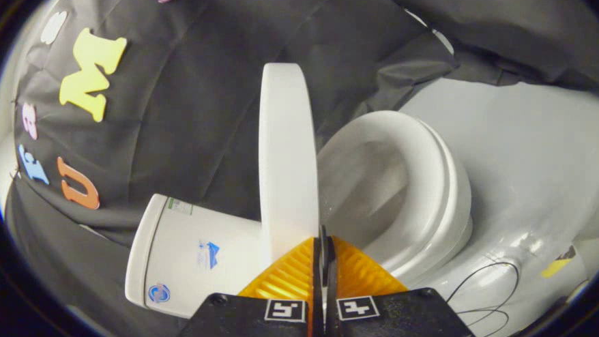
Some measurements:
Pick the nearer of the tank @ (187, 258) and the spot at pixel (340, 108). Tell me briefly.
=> Pretty sure it's the tank @ (187, 258).
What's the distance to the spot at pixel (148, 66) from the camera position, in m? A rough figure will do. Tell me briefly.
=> I'd say 0.60 m.
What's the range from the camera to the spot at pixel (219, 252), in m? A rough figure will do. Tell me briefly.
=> The camera is 0.46 m from the spot at pixel (219, 252).
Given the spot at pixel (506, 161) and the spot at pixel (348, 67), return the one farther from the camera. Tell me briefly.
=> The spot at pixel (348, 67), I'd say.
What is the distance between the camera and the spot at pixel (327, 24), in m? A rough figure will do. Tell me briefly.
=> Its depth is about 0.70 m.
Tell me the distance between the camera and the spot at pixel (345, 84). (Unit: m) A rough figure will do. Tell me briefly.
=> The spot at pixel (345, 84) sits about 0.93 m away.
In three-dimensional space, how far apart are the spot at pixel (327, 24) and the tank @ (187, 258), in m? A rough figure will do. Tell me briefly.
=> I'd say 1.00 m.
